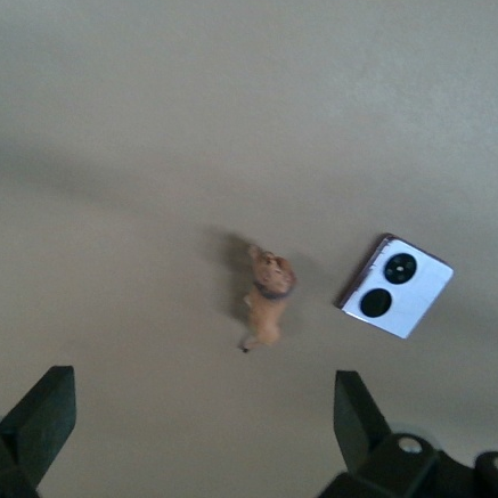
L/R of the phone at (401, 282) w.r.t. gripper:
Right
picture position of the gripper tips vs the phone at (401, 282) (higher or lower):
Lower
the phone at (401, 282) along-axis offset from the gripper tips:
24 cm
